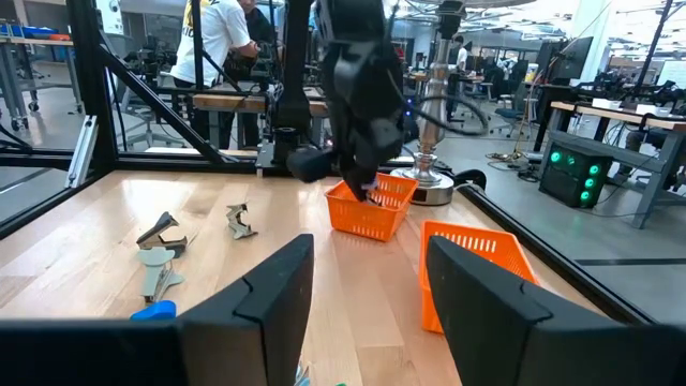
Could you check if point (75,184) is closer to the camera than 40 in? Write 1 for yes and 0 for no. 1
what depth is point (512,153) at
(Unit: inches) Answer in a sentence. Point (512,153) has a depth from the camera of 149.9 in.
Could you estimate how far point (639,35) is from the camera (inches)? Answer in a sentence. From the lens, point (639,35) is about 128.6 in away.
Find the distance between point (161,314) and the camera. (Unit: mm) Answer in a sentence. In camera coordinates, point (161,314) has a depth of 307 mm.
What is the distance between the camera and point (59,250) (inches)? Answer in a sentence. The range from the camera to point (59,250) is 16.7 in.
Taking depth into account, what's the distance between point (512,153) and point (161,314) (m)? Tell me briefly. Straight-line distance, point (512,153) to point (161,314): 4.085 m.
